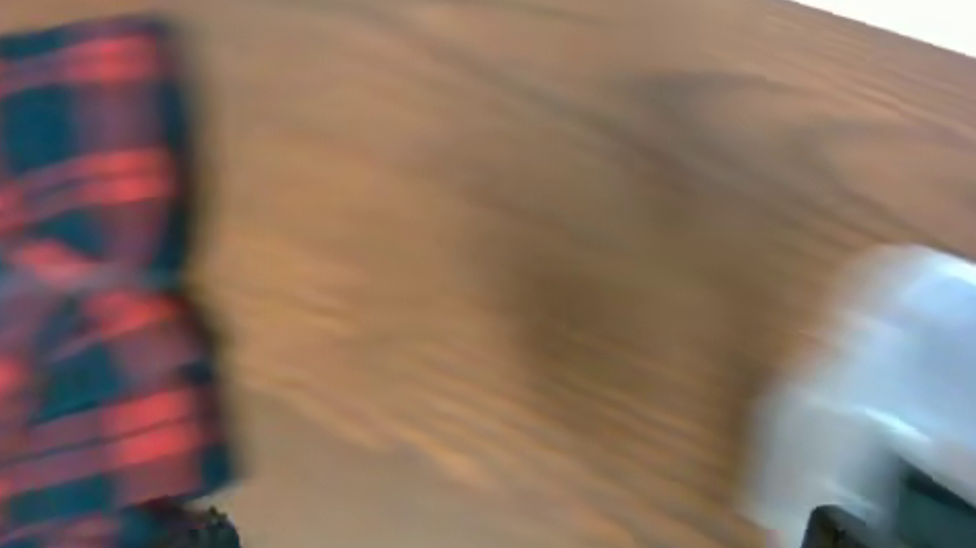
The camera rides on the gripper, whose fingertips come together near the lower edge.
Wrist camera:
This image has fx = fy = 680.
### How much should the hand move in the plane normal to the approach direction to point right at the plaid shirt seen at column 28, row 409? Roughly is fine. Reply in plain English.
The sideways and vertical offset from the gripper's axis to the plaid shirt seen at column 28, row 409 is 23 cm to the left and 11 cm down.

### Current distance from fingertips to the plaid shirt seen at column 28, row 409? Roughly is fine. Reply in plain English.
Straight-line range from the fingertips to the plaid shirt: 32 cm.

